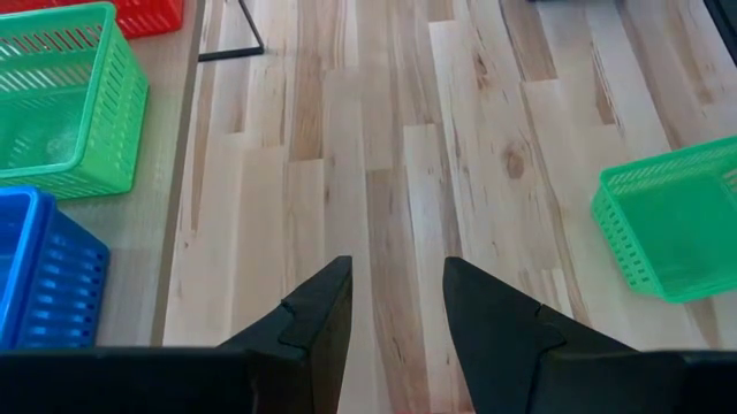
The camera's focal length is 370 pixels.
**Question:** Which half of the picture would contain the green basket at column 663, row 206, right or left, after a flip that keeps the top and bottom edges where they are?
**Answer:** left

**Question:** Ignoring the half of the frame that the blue basket at column 54, row 258 is missing from, which half remains to look at, left or right?
**Answer:** left

